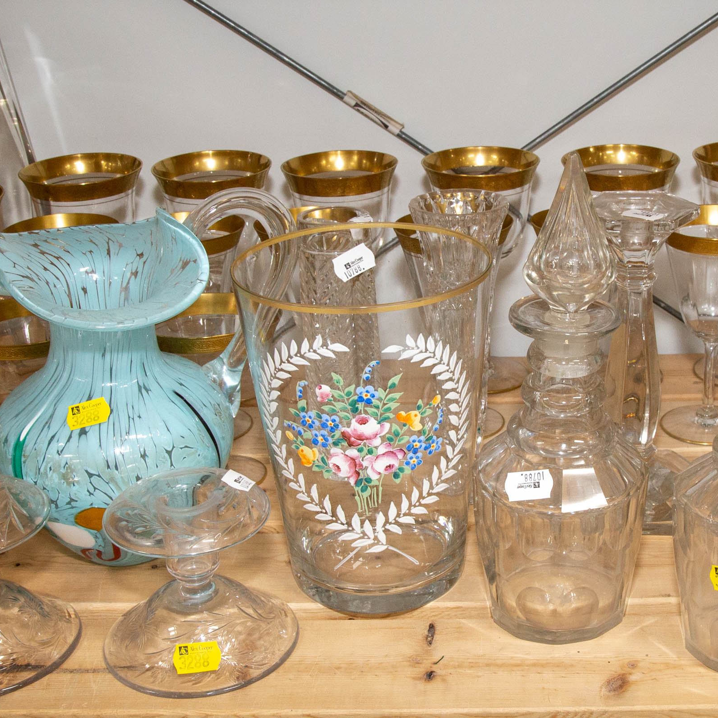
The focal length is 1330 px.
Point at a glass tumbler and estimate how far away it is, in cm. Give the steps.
Pixel: (367, 408)
Opposite edges: (350, 226), (387, 610)
Apparent size = √((387 - 350)² + (610 - 226)²) = 386 px
Real size ≈ 19.9 cm
Distance from the camera = focal length × real size / apparent size = 1330 × 19.9 / 386 = 68.6 cm
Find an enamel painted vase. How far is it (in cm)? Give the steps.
Pixel: (101, 370)
Opposite edges: (98, 224), (108, 562)
Apparent size = √((108 - 98)² + (562 - 224)²) = 338 px
Real size ≈ 18.8 cm
Distance from the camera = focal length × real size / apparent size = 1330 × 18.8 / 338 = 74.0 cm
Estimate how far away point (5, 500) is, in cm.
71.6
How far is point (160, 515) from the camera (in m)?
0.69
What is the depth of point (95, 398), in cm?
74.0
